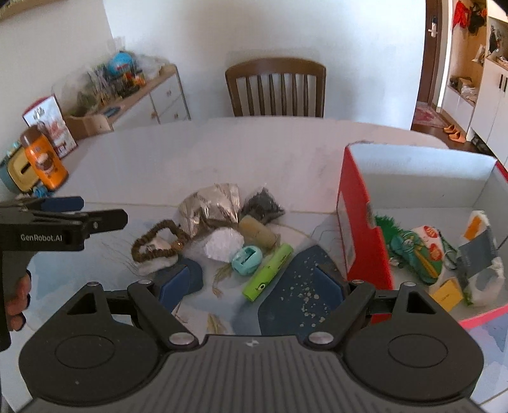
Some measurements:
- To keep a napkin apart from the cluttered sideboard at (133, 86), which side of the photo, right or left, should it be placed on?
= right
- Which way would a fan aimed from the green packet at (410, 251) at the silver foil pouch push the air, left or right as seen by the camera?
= left
